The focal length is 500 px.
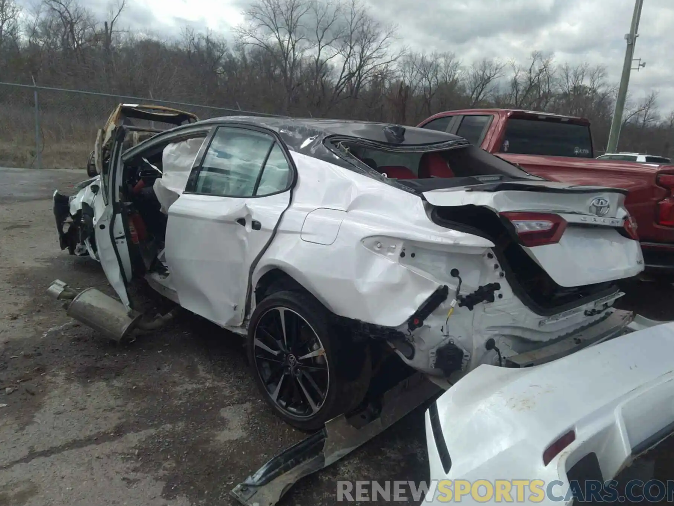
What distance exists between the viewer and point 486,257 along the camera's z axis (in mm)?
2265

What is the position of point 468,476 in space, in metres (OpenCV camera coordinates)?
(0.42, 0.72, 1.62)

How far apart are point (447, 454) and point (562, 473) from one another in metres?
0.37

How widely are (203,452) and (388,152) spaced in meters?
2.03

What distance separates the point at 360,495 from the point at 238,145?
2.29 m

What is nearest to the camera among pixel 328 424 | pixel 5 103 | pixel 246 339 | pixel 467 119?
pixel 328 424

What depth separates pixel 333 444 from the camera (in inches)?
102

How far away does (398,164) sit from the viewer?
3.42 m

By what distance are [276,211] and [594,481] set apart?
1.97 m

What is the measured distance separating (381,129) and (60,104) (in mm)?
14049

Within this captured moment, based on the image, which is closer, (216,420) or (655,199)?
(216,420)

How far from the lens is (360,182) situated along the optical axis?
2.59 m

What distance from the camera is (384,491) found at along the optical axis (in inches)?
98.4

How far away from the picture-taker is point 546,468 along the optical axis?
5.05 ft

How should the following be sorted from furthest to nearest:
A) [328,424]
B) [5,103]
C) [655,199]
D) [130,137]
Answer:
1. [5,103]
2. [130,137]
3. [655,199]
4. [328,424]

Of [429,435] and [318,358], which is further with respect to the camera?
[318,358]

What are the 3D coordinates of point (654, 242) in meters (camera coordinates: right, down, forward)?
(2.79, -0.09, 4.39)

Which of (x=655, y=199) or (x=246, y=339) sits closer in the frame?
(x=246, y=339)

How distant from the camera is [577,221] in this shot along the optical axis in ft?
8.17

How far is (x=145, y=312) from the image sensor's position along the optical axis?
12.7 ft

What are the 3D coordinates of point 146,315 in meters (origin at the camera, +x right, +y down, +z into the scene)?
(-1.45, 0.48, 3.88)

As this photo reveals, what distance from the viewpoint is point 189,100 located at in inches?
890

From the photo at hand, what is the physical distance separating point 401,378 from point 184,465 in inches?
48.7
